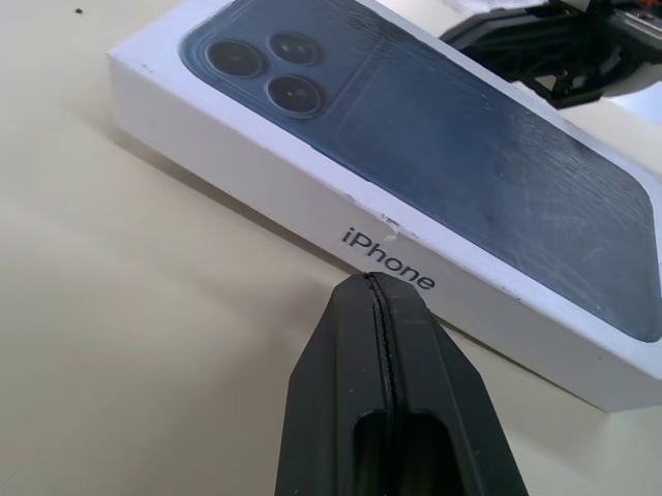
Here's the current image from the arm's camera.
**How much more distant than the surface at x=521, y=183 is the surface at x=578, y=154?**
about 23 millimetres

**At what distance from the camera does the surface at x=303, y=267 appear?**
about 122 millimetres

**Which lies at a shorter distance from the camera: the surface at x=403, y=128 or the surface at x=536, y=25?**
the surface at x=403, y=128

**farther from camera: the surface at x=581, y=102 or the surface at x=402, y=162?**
the surface at x=581, y=102

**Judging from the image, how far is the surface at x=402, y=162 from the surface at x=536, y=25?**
about 124 millimetres

